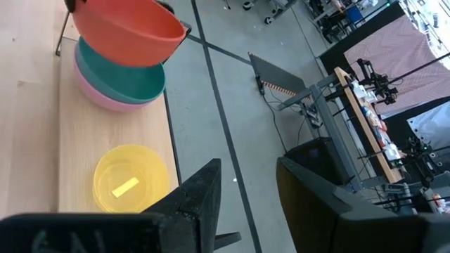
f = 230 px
To bring the tool in line with the yellow bowl seen at [130, 187], nudge it left.
Measured along the approach axis, the fingertips are short of the pink bowl seen at [122, 107] by 27 centimeters.
From the end effector fingertips to the orange bowl seen at [108, 21] it is 25 centimeters.
For pointing at the yellow bowl seen at [130, 187], the required shift in the wrist image is down.
The remaining forward travel before the fingers are even with the yellow bowl seen at [130, 187] is 23 centimeters.
The teal bowl seen at [131, 85] lies roughly 39 centimeters from the fingertips.
